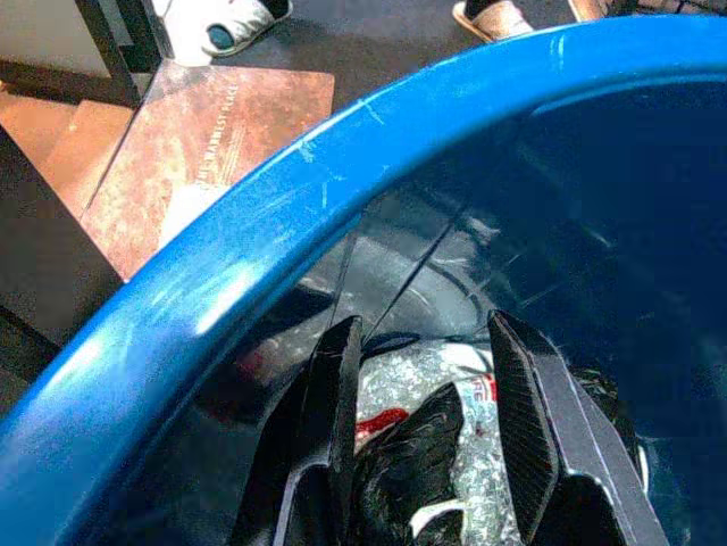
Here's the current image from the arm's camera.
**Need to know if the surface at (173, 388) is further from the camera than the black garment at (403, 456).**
no

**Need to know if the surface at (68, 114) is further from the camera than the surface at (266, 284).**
yes

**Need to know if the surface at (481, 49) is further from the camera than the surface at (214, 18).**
no

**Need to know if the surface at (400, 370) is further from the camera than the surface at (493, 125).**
yes

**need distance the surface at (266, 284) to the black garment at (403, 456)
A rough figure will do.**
18 cm

